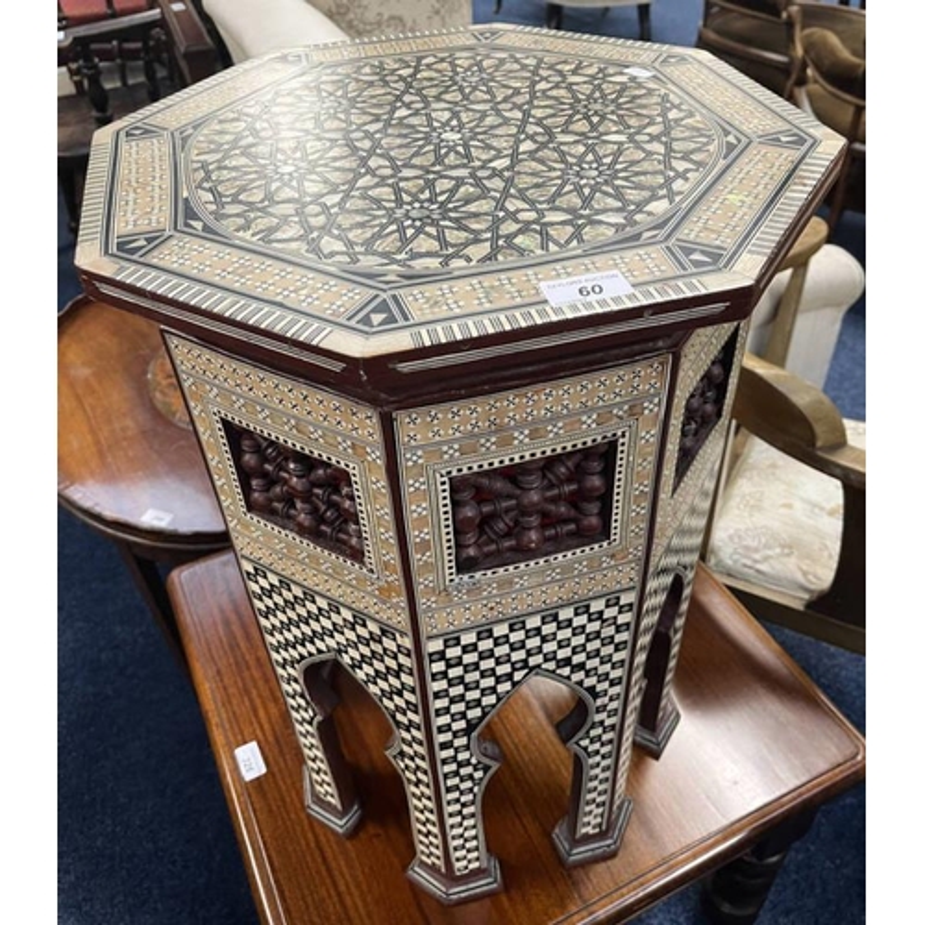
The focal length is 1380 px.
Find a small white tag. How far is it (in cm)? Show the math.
Position in the image: (585, 287)
Opposite edges: (542, 293), (628, 283)
Span in pixels = √((628 - 542)² + (293 - 283)²) = 87 px
Real span ≈ 4.7 cm
Distance = focal length · real span / span in pixels = 1380 · 4.7 / 87 = 74.6 cm
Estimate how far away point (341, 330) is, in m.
0.734
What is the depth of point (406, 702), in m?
0.931
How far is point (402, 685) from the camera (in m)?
0.921
